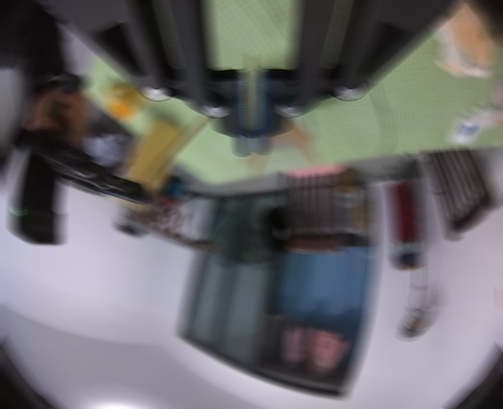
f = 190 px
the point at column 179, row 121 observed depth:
1.9 ft
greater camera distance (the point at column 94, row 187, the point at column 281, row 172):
The point at column 281, row 172
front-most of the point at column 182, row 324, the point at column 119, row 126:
The point at column 119, row 126
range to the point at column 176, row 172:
8.4 ft
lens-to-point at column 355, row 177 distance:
6.0 ft
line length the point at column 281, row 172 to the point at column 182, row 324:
8.3 ft
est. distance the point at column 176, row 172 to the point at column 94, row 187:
8.4 ft
